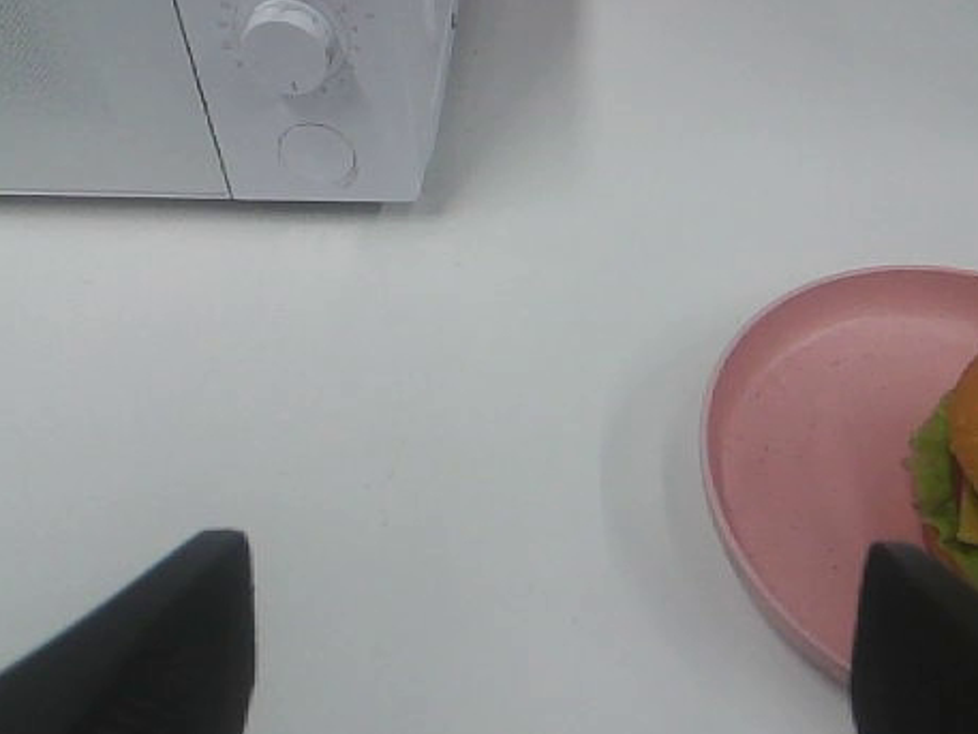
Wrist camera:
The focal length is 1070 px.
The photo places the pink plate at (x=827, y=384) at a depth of 450 millimeters.
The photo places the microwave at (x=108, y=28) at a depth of 453 millimeters.
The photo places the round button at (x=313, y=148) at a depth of 502 millimeters.
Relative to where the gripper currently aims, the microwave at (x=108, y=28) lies 183 millimeters to the left and 30 millimeters up.
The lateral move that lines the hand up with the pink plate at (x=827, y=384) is 117 millimeters to the right.
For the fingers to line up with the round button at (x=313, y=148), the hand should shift 109 millimeters to the left.
